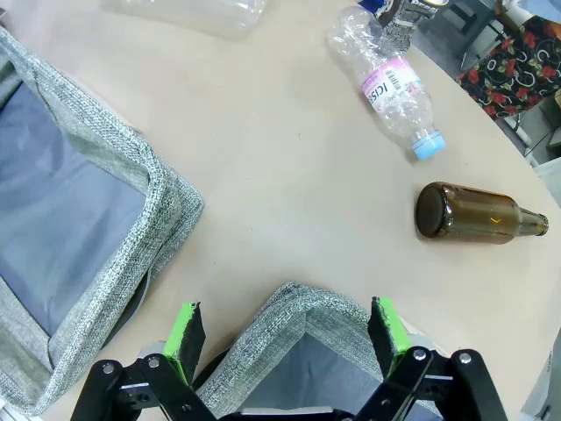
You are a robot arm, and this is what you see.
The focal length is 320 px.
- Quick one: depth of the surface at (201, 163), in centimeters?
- 26.9 centimeters
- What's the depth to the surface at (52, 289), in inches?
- 8.8 inches
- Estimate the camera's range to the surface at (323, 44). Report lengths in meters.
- 0.309 meters
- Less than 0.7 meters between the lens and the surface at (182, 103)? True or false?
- True
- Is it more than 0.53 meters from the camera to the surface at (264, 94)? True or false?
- False
